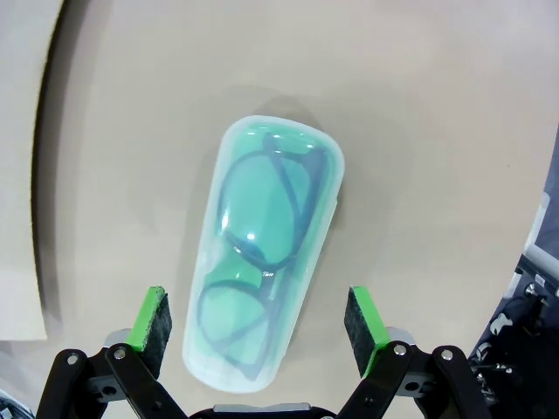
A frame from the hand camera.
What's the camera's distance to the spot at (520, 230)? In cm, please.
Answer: 17.2
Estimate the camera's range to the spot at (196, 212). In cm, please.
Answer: 17.9
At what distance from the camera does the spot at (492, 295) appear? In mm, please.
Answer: 185
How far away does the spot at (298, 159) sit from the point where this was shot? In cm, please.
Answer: 14.6
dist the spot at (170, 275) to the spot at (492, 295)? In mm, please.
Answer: 222
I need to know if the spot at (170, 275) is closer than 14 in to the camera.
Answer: Yes
